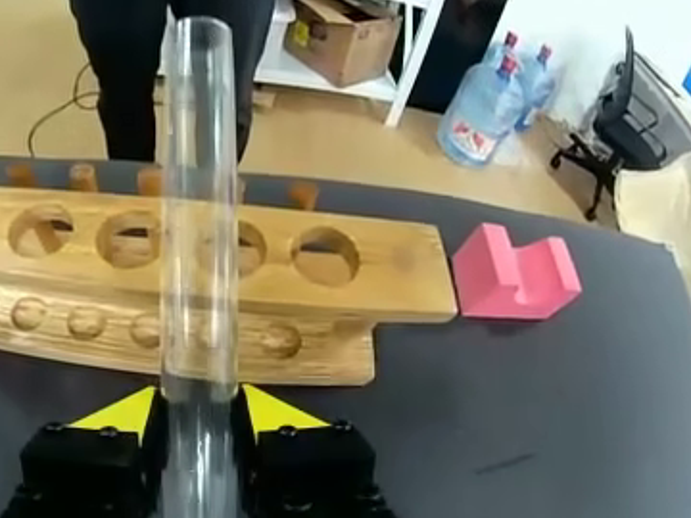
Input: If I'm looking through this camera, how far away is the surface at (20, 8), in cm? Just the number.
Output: 152.0
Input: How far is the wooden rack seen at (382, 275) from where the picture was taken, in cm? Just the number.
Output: 12.7
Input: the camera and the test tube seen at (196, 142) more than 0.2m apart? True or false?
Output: false
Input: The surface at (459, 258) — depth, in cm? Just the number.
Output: 24.9
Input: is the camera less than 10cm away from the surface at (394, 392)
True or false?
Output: false
